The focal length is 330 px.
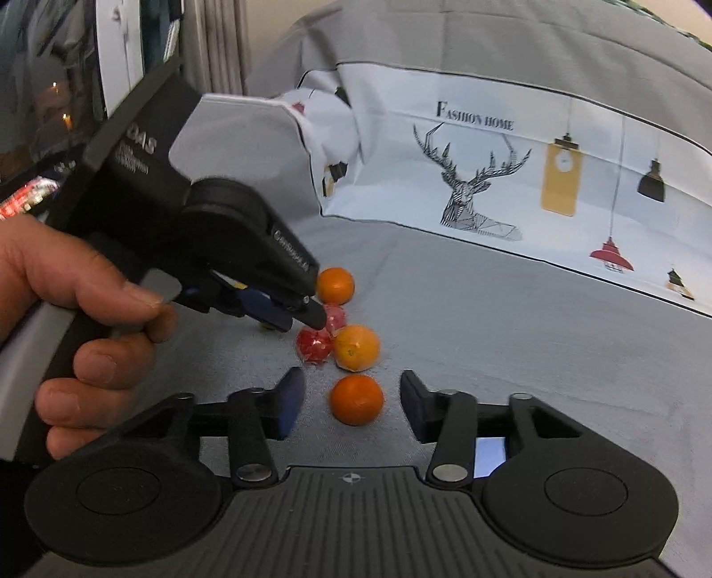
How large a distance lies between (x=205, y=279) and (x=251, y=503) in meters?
0.174

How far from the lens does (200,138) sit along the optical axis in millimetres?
309

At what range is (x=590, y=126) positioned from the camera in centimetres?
37.4

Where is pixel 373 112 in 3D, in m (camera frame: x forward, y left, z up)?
(0.493, -0.033, 0.312)

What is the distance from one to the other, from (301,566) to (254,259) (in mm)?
142

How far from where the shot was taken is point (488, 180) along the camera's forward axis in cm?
48.4

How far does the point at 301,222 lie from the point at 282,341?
223 millimetres

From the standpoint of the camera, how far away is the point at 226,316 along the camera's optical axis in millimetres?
331

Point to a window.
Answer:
(45, 89)

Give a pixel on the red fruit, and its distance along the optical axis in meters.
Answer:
[314,346], 0.273 meters

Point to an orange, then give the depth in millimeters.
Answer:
(356, 399), 231 millimeters

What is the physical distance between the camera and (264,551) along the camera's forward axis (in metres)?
0.037

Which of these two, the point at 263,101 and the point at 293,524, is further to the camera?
the point at 263,101

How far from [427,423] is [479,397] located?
7.35 inches

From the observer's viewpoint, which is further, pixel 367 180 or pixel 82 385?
pixel 367 180

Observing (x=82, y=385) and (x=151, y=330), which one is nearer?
(x=82, y=385)

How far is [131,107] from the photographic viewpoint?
8.6 cm

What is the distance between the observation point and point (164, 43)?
1.645ft

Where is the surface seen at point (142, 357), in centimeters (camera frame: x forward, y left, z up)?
(12.7, 9.6, -2.6)

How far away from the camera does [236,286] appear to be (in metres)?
0.231
